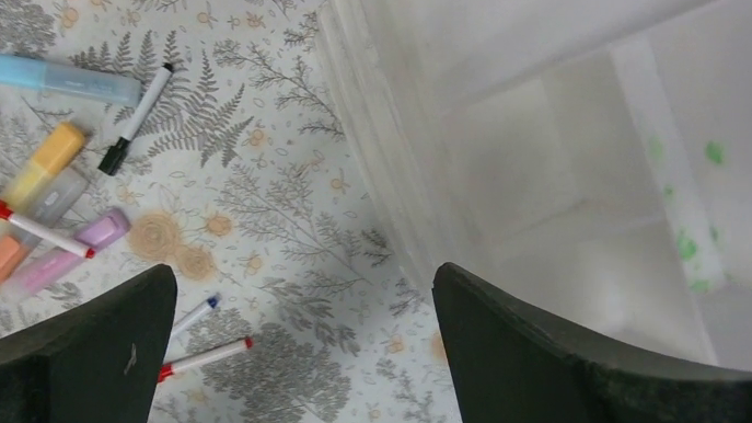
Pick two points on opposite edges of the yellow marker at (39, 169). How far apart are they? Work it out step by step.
Real size ≈ 8.5 cm
Edges: (7, 205), (76, 130)
Size in the image = √((76 − 7)² + (205 − 130)²) = 102 px
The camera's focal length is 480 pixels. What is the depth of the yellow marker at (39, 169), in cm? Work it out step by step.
Depth = focal length × real size / size in the image = 480 × 8.5 / 102 = 40.0 cm
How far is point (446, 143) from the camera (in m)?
0.193
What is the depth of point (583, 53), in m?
0.200
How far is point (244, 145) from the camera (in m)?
0.403
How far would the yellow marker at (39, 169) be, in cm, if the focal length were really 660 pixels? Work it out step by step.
Depth = focal length × real size / size in the image = 660 × 8.5 / 102 = 55.0 cm
